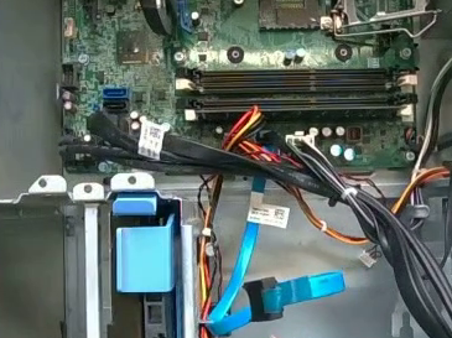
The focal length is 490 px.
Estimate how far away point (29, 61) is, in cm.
27.7
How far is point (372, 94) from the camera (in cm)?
33.6
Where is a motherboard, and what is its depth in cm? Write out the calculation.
Position in the image: (214, 5)
Endpoints: (63, 26), (413, 31)
Size in the image = √((413 − 63)² + (31 − 26)²) = 350 px
Physical size ≈ 23.6 cm
Distance from the camera = focal length × physical size / size in the image = 490 × 23.6 / 350 = 33.0 cm
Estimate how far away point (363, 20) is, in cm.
33.9
